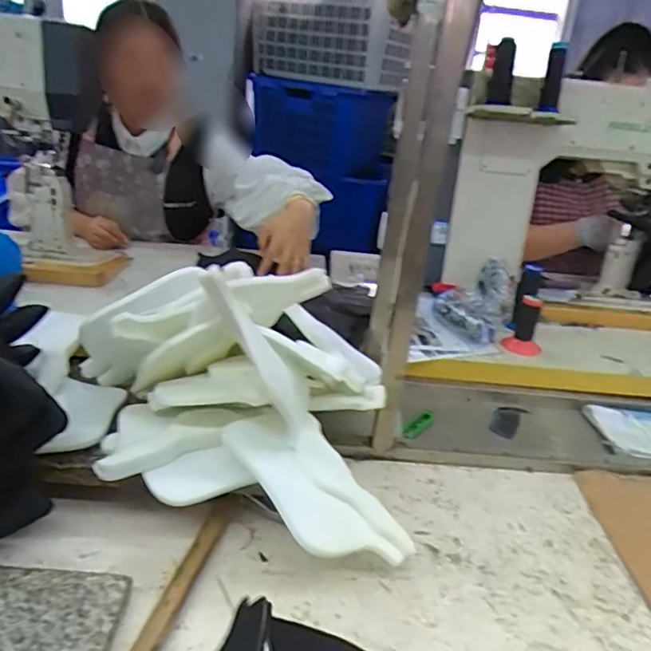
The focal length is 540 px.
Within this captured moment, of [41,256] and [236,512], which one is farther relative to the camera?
[41,256]

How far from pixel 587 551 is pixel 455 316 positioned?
449 millimetres

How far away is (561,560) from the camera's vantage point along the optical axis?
0.590m

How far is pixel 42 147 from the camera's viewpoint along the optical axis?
1.012 meters

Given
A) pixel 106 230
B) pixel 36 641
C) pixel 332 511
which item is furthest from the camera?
pixel 106 230

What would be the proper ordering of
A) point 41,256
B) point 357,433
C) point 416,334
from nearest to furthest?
point 357,433
point 416,334
point 41,256

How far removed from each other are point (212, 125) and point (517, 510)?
1014 mm

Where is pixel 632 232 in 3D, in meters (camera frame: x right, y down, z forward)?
(0.632, -0.191, 1.114)

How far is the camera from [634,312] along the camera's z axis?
1097mm

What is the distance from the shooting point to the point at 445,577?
0.557 meters

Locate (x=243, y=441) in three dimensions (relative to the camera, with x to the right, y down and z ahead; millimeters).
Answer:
(-85, 120, 561)

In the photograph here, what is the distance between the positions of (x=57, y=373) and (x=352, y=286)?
1.911 feet

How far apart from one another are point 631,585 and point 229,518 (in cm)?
43.5

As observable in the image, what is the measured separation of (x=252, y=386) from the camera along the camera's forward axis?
550 millimetres

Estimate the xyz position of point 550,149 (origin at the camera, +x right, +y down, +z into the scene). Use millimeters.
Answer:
(416, -326, 1003)

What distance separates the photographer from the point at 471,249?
1.071m

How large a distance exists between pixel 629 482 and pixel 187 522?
556mm

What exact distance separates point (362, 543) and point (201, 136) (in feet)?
3.277

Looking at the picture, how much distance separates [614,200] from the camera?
4.533 ft

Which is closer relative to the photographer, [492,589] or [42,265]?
[492,589]

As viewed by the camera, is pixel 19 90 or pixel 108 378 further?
pixel 19 90

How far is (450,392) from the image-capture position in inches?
34.51

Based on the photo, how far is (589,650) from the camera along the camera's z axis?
1.641 ft
